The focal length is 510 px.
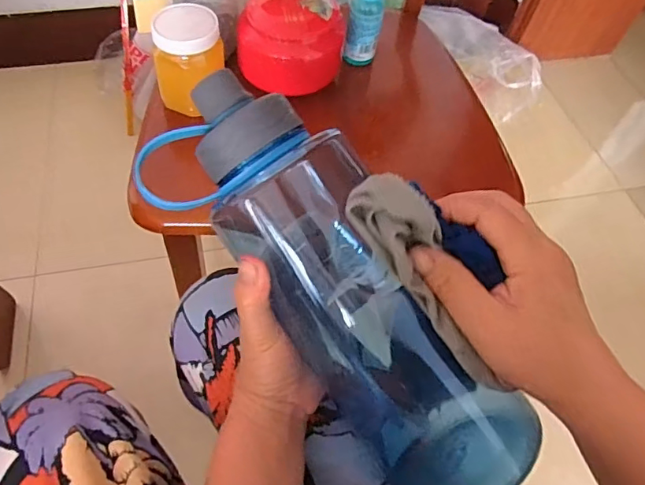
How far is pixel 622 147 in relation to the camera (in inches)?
49.42

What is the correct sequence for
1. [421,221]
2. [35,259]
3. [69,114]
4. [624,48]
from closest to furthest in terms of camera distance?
[421,221] → [35,259] → [69,114] → [624,48]

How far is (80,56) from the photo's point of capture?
3.844ft

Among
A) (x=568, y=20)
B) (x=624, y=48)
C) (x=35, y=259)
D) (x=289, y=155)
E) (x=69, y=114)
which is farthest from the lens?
(x=624, y=48)

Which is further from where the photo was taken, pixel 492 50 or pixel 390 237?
pixel 492 50

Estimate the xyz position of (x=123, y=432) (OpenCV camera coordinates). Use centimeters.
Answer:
(-14.5, 13.5, 36.9)

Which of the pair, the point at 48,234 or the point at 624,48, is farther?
the point at 624,48

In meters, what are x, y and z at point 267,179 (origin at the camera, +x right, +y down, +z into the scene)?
(-0.037, -0.042, 0.329)

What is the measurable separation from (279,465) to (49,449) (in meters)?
0.157

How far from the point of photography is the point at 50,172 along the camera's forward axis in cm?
98.7

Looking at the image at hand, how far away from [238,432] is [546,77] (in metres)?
1.241

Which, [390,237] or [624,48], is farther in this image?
[624,48]

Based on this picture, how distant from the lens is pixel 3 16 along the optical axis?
3.417ft

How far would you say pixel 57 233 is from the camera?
36.83 inches

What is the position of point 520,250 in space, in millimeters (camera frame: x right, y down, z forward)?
(107, 3, 299)

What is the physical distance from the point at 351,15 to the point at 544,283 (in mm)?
443

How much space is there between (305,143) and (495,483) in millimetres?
248

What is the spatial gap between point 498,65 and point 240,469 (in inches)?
41.18

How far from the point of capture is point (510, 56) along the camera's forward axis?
1119 mm

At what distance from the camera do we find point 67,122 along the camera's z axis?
1.059 meters

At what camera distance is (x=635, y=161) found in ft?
4.064

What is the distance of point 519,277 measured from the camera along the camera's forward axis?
0.295 meters
